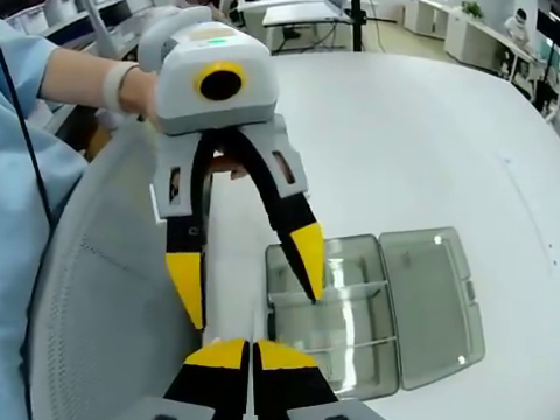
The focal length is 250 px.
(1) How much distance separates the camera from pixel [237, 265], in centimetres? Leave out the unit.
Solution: 28.7
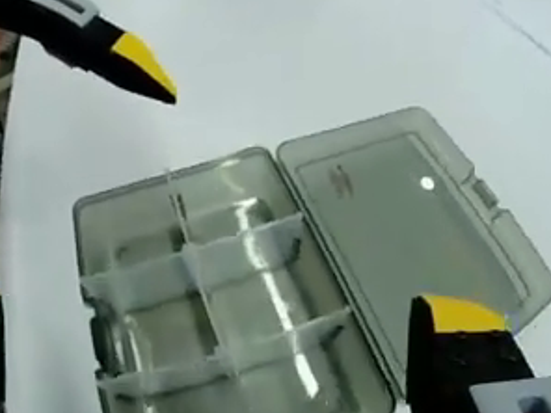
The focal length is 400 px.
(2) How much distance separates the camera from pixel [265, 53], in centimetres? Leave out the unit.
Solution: 34.4
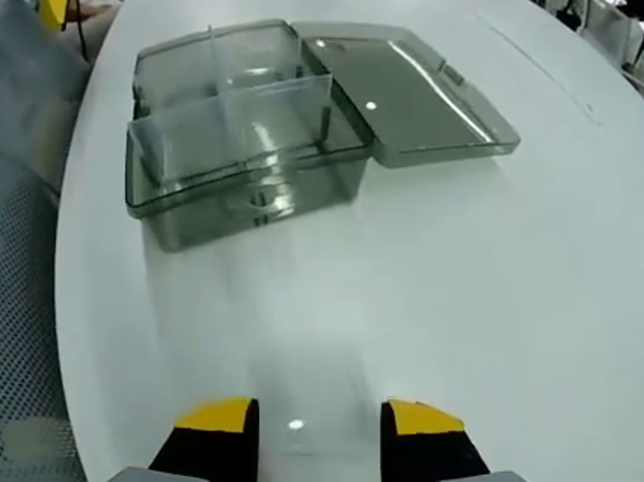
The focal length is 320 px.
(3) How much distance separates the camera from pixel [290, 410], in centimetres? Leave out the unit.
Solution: 12.5
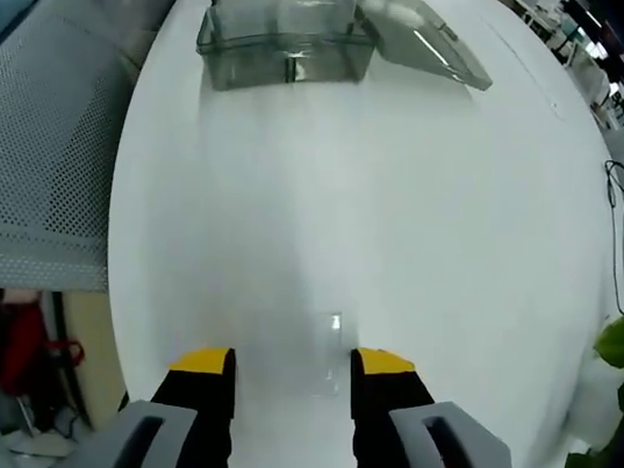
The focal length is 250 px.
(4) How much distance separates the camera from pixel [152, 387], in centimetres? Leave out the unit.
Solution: 10.5
